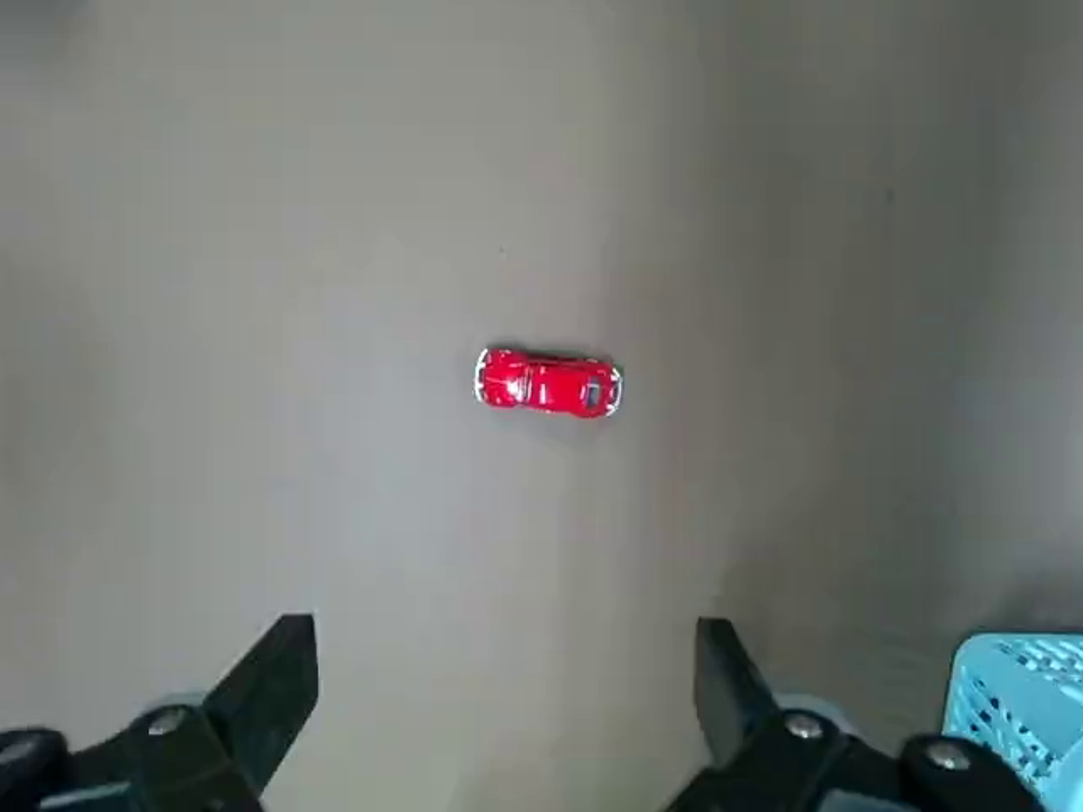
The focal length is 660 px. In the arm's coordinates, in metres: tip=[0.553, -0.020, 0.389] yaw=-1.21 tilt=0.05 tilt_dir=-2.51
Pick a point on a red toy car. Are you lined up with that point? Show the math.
Red toy car: pixel (581, 388)
Spot straight below the gripper: (535, 401)
Gap right in the picture ≈ 0.036 m
Gap up in the picture ≈ 0.010 m
Picture right, in the arm's axes = (cos(yaw), sin(yaw)) = (cos(-1.21), sin(-1.21)) = (0.353, -0.936)
Picture up, in the arm's axes = (-sin(yaw), cos(yaw)) = (0.936, 0.353)
Move = gap right × picture right + gap up × picture up = 0.036 × (0.353, -0.936) + 0.010 × (0.936, 0.353) = (0.022, -0.030) m
Goal = tip + move = (0.553, -0.020) + (0.022, -0.030) = (0.575, -0.050) m
Distance to move = √(0.022² + (-0.030)²) = 0.037 m
Lined up (within 0.02 m)? 0.037 ≥ 0.02, so no
